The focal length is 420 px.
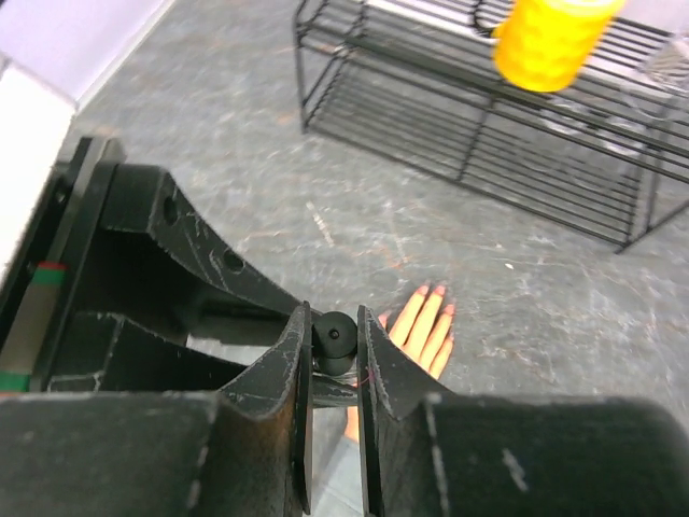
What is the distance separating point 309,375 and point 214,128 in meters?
0.541

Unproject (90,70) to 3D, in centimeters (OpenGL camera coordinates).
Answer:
(-37.7, 28.3, -62.5)

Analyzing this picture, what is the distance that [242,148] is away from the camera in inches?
21.96

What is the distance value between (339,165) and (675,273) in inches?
16.89

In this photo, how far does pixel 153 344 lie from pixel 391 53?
0.450m

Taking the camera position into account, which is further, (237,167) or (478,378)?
(237,167)

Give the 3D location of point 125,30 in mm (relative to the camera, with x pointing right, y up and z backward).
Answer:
(-348, 366, -667)

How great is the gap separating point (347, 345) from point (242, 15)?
0.685 metres

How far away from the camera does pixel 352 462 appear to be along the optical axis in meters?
0.374

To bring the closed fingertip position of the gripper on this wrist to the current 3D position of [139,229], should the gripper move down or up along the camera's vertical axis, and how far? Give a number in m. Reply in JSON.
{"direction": "up", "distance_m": 0.028}

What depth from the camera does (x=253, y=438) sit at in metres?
0.047

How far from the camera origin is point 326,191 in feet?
1.751

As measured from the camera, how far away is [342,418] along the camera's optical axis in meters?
0.428

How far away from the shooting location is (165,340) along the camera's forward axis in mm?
107

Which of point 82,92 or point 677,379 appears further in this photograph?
point 82,92

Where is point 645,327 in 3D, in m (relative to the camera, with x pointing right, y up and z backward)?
(0.343, -0.077, -0.471)

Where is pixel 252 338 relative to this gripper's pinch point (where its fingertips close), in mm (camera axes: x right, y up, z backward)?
(-36, -12, -27)

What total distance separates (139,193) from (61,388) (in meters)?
0.050

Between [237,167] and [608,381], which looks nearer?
[608,381]

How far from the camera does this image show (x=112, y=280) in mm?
110

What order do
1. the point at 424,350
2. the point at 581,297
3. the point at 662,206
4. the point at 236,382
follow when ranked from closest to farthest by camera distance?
the point at 236,382, the point at 424,350, the point at 581,297, the point at 662,206

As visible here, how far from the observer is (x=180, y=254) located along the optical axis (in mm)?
121

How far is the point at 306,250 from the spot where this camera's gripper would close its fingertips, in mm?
356

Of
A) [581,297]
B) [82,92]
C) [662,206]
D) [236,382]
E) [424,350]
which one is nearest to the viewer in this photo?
[236,382]

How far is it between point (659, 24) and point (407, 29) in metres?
0.338

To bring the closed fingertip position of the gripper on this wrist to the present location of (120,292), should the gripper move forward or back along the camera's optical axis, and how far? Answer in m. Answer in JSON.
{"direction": "back", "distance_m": 0.035}

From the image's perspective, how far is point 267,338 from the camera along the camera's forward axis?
0.175m
